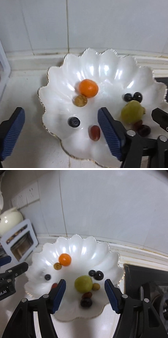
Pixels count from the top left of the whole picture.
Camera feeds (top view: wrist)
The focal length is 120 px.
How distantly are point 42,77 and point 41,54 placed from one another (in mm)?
69

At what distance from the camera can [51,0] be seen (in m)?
0.221

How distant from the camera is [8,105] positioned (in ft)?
0.840

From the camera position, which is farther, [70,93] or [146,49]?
[146,49]

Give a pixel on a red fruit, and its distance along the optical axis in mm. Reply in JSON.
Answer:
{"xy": [94, 133], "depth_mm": 218}

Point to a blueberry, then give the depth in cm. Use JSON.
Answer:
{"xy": [74, 122], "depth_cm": 23.0}

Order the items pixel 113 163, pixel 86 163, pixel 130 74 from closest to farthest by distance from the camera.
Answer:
pixel 113 163, pixel 86 163, pixel 130 74

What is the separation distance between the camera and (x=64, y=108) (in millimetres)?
249

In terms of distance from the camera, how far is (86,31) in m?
0.296

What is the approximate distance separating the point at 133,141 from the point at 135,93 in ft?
0.739

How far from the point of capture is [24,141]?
0.207m

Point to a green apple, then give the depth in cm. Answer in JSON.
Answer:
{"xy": [132, 113], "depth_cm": 22.4}

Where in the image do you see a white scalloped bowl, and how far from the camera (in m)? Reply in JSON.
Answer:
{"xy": [60, 81], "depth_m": 0.264}

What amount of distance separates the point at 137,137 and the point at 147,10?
12.83 inches

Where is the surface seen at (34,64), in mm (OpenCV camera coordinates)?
(-147, -56, 336)

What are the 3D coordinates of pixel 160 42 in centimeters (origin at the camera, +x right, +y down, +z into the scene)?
(26.9, -13.1, 33.6)

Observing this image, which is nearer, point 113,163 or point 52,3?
point 113,163

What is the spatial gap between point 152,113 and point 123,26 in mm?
242

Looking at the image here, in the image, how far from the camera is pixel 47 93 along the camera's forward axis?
0.735 feet

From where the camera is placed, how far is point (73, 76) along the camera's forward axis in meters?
0.290

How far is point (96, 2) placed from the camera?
0.783 ft
